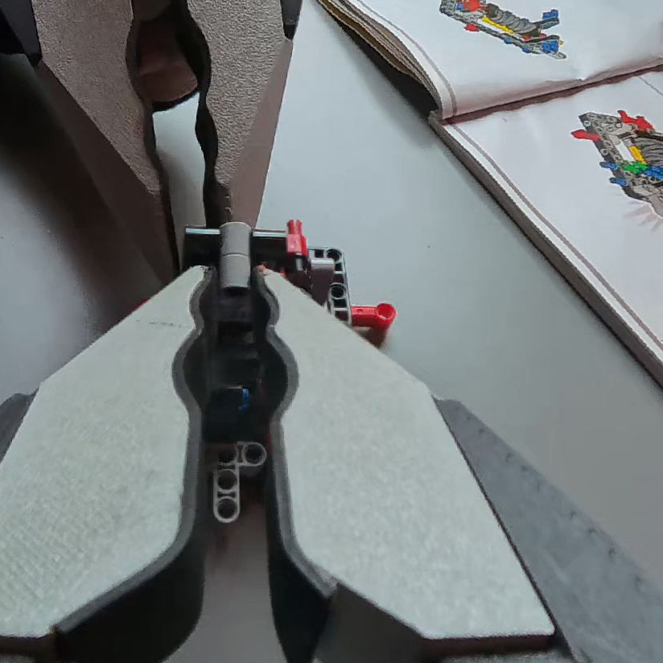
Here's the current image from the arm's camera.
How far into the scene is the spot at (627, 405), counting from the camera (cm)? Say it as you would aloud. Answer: twenty-four centimetres
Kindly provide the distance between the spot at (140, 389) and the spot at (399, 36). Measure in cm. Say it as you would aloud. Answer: twenty-seven centimetres
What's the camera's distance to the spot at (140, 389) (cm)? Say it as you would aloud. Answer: nine centimetres
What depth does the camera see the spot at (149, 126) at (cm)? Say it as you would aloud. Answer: sixteen centimetres
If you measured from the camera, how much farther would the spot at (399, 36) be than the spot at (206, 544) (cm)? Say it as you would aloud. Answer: thirteen centimetres
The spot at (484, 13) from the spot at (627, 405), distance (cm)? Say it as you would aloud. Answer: twenty-three centimetres
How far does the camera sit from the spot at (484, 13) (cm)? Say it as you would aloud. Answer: thirty-six centimetres
